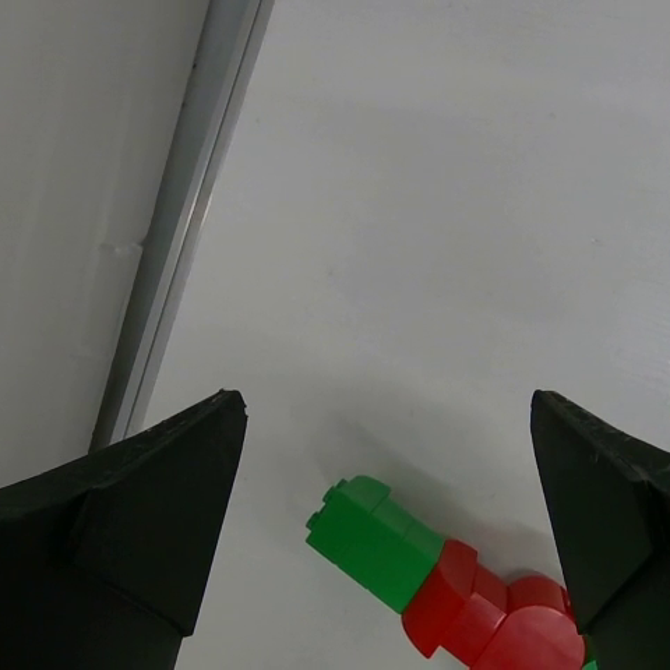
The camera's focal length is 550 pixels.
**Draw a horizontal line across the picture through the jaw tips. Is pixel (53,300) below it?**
No.

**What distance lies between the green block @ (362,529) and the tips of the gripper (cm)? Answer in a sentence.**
I estimate 13.6cm.

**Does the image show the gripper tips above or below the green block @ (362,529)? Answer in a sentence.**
In the image, the gripper tips are above the green block @ (362,529).

